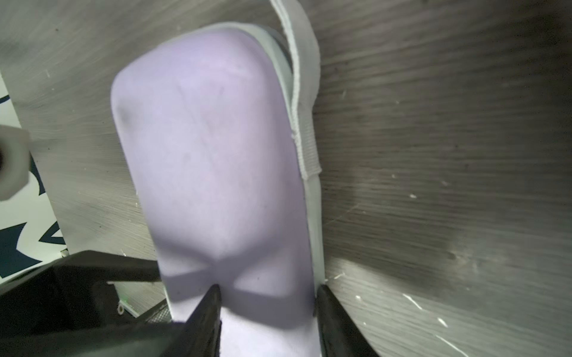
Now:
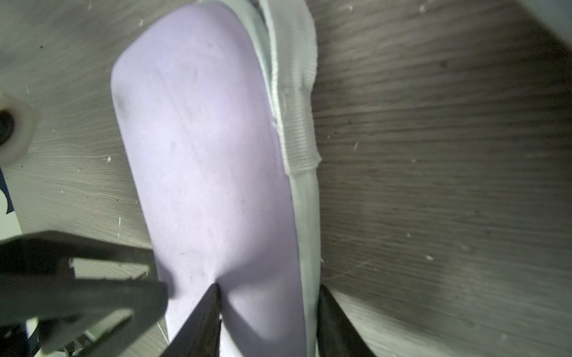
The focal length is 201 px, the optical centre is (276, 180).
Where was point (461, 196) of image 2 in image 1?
[441, 132]
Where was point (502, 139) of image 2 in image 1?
[479, 71]
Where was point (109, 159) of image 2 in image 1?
hidden
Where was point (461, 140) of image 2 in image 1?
[441, 76]
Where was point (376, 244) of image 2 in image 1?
[364, 188]
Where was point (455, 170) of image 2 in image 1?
[436, 108]
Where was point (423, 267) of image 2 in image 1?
[407, 206]
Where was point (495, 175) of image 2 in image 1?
[472, 108]
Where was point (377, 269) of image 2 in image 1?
[366, 212]
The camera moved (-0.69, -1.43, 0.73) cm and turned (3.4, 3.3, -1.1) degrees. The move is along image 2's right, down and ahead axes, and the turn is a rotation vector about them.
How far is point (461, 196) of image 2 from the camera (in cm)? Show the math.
Match in image 1: (441, 132)
Lens distortion: small
Without the rotation = (441, 132) rotated by (-3.4, -3.3, 1.1) degrees = (421, 149)
Parallax in y = 149 − 196 = -47 px
Pixels from centre = 149 − 180 = -31 px
Depth = (focal length × move down − pixels from centre × move ahead) / parallax = (201 × (-1.43) − (-31) × 0.73) / (-47) = (-287.43 − (-22.63)) / (-47) = -264.8 / (-47) = 5.6 cm
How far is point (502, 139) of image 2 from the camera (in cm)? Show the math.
Match in image 1: (479, 71)
Lens distortion: small, but non-square pixels can throw off triangulation
Depth ≈ 5.6 cm
